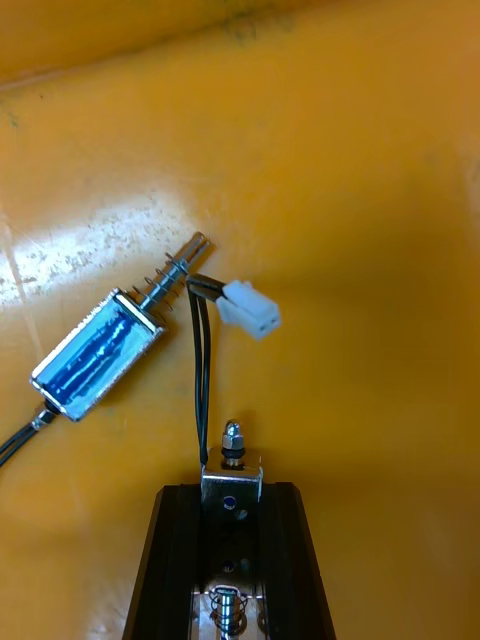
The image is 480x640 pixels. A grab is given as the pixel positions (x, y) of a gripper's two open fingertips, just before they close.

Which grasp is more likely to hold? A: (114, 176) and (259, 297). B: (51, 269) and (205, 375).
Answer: B

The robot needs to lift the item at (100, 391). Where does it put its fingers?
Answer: [[34, 316], [148, 418]]

